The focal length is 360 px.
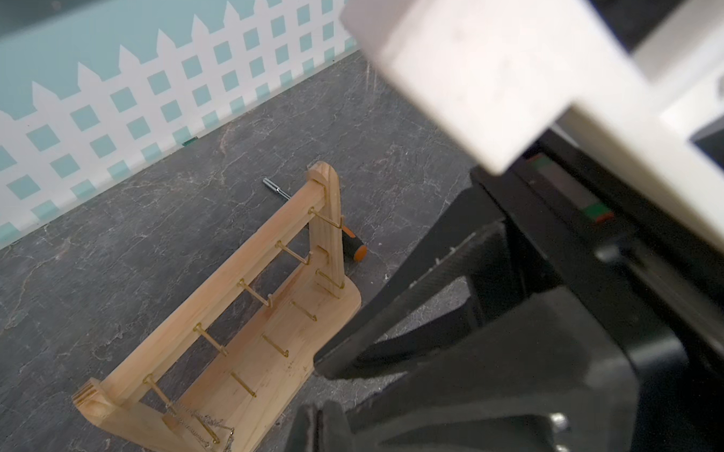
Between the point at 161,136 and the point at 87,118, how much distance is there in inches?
4.70

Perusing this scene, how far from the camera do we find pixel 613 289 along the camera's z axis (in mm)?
91

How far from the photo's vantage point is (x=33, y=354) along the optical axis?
0.37 metres

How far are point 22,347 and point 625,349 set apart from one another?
550 millimetres

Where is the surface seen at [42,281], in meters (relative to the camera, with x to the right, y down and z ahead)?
(-0.421, 0.069, 0.425)

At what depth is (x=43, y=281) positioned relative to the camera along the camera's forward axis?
42.5cm

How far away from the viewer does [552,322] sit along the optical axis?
9.0 centimetres

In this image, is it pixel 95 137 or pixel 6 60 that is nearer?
pixel 6 60

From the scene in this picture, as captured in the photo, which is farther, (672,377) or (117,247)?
(117,247)

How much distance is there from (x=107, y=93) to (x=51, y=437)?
0.43 m

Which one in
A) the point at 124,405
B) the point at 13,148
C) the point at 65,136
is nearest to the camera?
the point at 124,405

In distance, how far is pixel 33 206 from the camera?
1.606ft

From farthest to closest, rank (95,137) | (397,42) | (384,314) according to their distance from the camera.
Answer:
(95,137), (384,314), (397,42)

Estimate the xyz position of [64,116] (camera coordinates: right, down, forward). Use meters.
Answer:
(-0.427, -0.147, 0.466)

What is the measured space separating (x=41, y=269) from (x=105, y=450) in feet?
0.85

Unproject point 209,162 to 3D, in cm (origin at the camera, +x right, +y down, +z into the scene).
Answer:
(-25.3, -9.9, 57.0)

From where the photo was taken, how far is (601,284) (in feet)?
0.30

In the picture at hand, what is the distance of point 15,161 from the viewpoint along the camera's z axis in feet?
1.46

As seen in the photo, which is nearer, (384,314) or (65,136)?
(384,314)

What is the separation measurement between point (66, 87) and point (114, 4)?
0.414 feet

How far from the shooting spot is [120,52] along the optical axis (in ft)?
1.59

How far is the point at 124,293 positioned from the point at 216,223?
145mm

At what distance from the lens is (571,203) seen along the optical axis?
0.11m
